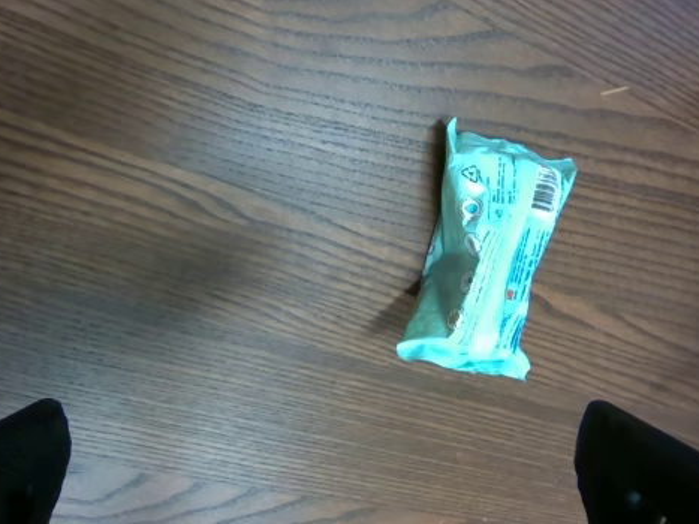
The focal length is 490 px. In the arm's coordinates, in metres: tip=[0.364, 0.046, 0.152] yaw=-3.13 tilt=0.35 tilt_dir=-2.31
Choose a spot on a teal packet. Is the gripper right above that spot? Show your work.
Teal packet: at (508, 186)
Where the gripper would land: (237, 260)
Error right in the picture ≈ 0.130 m
Error up in the picture ≈ 0.038 m
Picture right, in the arm's axes = (cos(yaw), sin(yaw)) = (cos(-3.13), sin(-3.13)) = (-1.000, -0.012)
Picture up, in the arm's axes = (-sin(yaw), cos(yaw)) = (0.012, -1.000)
Move = error right · picture right + error up · picture up = 0.130 · (-1.000, -0.012) + 0.038 · (0.012, -1.000) = (-0.130, -0.040) m
Target = tip + move = (0.364, 0.046) + (-0.130, -0.040) = (0.234, 0.006) m
Length of the move = √((-0.130)² + (-0.040)²) = 0.136 m
Lined up (within 0.02 m)? 0.136 ≥ 0.02, so no
